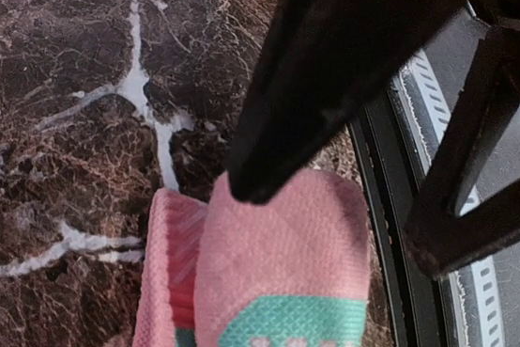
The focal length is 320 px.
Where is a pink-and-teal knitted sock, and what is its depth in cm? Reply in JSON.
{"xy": [282, 267], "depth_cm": 7.5}
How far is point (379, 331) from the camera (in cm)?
14.5
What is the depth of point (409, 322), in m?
0.156
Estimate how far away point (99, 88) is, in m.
0.111
